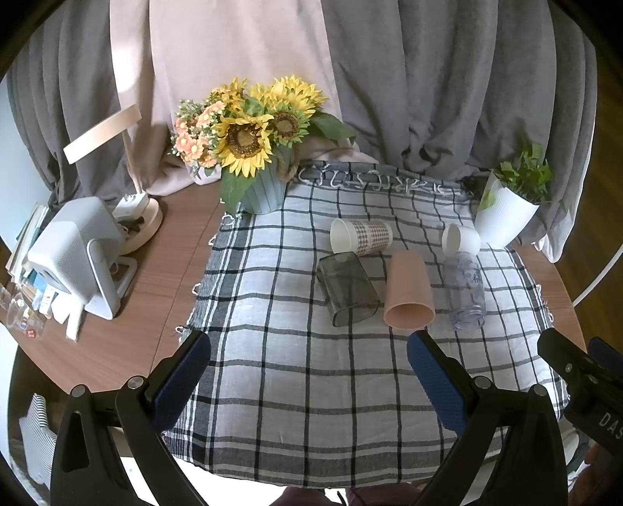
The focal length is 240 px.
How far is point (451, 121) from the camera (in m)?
0.380
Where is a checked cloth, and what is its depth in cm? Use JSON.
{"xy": [301, 401], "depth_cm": 26.7}
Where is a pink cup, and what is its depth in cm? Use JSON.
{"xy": [414, 294], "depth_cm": 29.4}
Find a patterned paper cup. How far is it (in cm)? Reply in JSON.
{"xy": [362, 238], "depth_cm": 37.1}
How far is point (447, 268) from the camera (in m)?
0.353
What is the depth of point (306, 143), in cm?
49.7
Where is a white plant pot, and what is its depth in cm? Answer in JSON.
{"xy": [500, 222], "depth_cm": 39.4}
